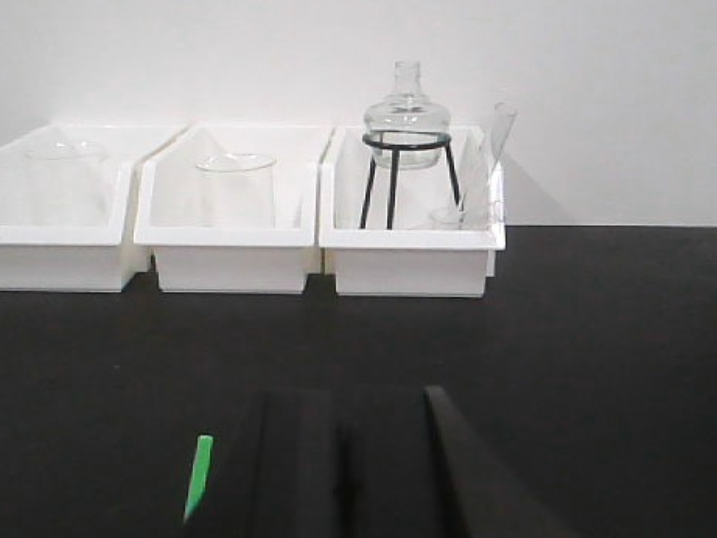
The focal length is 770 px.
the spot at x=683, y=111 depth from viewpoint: 82.3 cm.
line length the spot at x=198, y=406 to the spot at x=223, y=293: 18.9 cm.
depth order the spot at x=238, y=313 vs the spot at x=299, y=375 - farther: The spot at x=238, y=313.
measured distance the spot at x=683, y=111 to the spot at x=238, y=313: 52.3 cm.
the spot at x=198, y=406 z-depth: 50.7 cm.
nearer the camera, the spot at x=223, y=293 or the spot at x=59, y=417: The spot at x=59, y=417.
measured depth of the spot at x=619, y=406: 51.0 cm.
